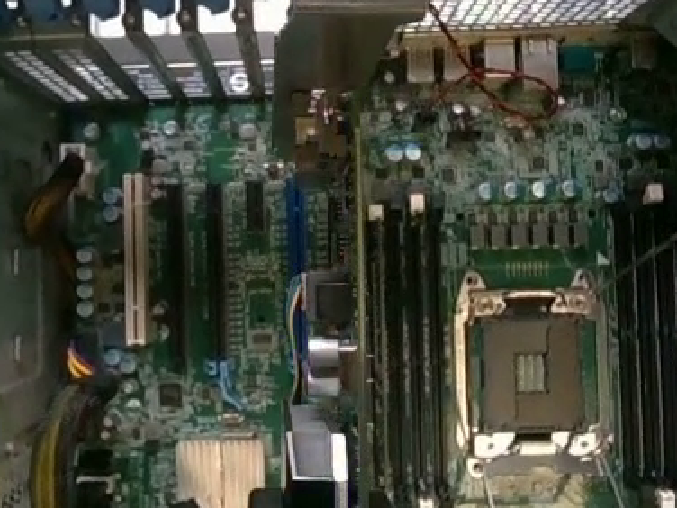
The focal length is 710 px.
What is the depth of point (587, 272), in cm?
35.5
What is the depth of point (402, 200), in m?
0.346
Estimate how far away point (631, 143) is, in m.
0.356
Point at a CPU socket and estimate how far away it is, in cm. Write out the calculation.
Position in the image: (526, 343)
Edge pixels: (530, 290), (530, 454)
Size in the image = 454 − 290 = 164 px
Physical size ≈ 8.1 cm
Distance = focal length × physical size / size in the image = 710 × 8.1 / 164 = 35.1 cm
